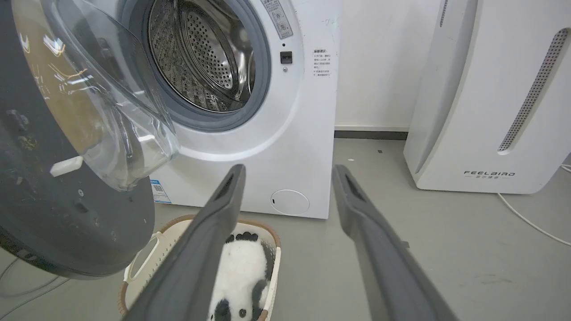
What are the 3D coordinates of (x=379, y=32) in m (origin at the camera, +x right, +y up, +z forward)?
(0.337, 0.441, 0.766)

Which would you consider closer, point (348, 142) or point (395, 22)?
point (395, 22)

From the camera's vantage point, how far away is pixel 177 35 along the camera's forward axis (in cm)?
74.3

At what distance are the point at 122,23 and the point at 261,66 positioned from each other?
29.9 cm

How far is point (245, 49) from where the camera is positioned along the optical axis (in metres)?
0.768

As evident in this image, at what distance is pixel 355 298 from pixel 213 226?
554mm

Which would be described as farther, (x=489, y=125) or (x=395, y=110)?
(x=395, y=110)

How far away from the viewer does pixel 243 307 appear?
0.405 metres

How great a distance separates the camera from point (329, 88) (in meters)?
0.417

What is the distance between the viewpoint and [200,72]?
81.3cm

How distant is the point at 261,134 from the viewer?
52.8 centimetres

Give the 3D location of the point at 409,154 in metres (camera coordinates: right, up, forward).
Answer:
(0.461, 0.013, 0.805)

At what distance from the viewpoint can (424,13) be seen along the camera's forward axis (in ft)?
2.321

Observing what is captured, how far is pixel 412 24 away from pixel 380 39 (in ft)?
0.357

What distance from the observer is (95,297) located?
1.775ft

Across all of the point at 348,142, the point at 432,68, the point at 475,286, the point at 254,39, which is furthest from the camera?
the point at 348,142

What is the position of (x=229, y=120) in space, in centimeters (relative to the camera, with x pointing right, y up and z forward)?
(-13.1, 9.0, 52.3)

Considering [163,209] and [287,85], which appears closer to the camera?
[287,85]

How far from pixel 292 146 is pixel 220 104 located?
1.441 feet

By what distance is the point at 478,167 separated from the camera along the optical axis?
2.068ft

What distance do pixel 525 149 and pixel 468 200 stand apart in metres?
0.214

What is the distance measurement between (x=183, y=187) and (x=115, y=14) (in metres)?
0.460

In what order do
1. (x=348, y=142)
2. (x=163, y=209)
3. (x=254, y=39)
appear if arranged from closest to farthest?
(x=254, y=39) < (x=163, y=209) < (x=348, y=142)
